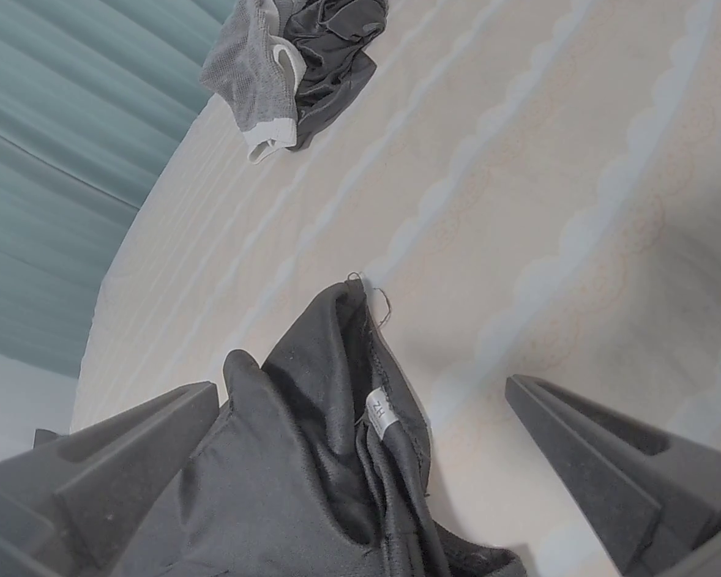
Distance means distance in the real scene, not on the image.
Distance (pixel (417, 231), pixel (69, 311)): 93 inches
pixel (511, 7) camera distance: 6 inches
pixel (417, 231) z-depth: 7 inches
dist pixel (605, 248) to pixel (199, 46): 64 inches
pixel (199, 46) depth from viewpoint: 41 inches
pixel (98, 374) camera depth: 27 inches
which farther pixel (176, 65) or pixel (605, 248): Pixel (176, 65)
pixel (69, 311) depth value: 63 inches
